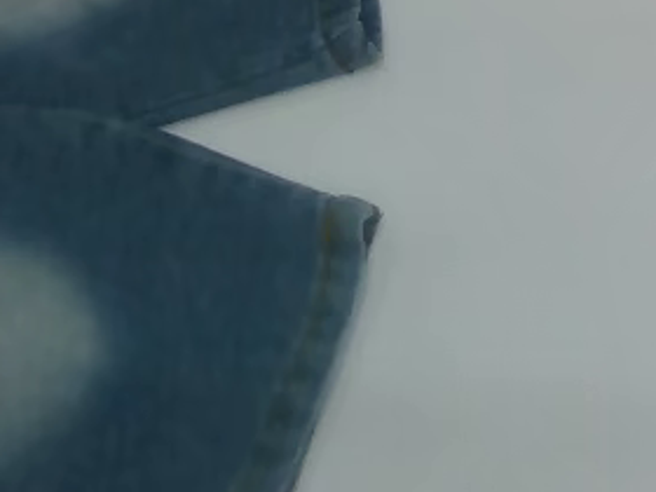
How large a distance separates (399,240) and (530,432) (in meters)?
0.09

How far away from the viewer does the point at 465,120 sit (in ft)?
1.80

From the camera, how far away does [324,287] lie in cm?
50.6

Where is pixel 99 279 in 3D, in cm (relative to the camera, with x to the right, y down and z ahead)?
(-8.3, 1.2, 51.8)

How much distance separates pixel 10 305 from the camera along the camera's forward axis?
0.51 metres

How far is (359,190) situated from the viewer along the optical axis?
1.745ft

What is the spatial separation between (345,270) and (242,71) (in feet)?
0.35

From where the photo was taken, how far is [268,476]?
457 millimetres

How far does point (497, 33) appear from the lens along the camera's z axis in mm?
573

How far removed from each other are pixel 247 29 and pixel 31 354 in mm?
167

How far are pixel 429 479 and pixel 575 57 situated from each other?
0.631 ft

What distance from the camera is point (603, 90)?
551 mm

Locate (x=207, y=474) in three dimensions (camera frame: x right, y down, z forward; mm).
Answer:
(-39, 74, 459)

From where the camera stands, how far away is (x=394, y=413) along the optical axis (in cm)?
47.1

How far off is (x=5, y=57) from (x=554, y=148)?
0.730 feet

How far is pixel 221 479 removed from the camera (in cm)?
45.7

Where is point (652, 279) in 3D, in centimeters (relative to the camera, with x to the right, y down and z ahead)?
(11.1, 1.2, 49.6)

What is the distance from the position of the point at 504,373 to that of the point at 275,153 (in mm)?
130
